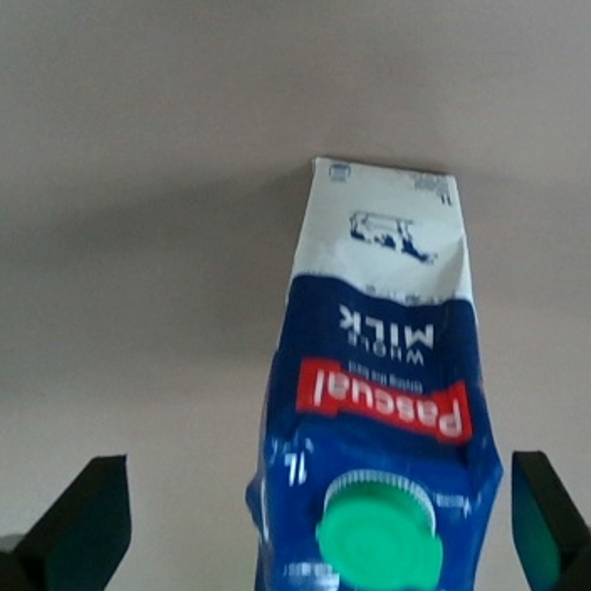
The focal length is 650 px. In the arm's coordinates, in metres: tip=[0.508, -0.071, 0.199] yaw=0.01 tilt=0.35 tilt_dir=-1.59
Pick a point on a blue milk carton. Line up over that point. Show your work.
Blue milk carton: at (371, 489)
Where the gripper would land: (330, 325)
Gap right in the image ≈ 0.013 m
Gap up in the image ≈ -0.018 m
Image right, in the arm's axes = (cos(yaw), sin(yaw)) = (cos(0.01), sin(0.01)) = (1.000, 0.010)
Image up, in the arm's axes = (-sin(yaw), cos(yaw)) = (-0.010, 1.000)
Move = gap right · image right + gap up · image up = 0.013 · (1.000, 0.010) + (-0.018) · (-0.010, 1.000) = (0.013, -0.018) m
Target = tip + move = (0.508, -0.071) + (0.013, -0.018) = (0.521, -0.089) m
Distance to move = √(0.013² + (-0.018)²) = 0.022 m
Lined up already (within 0.02 m)? 0.022 ≥ 0.02, so no
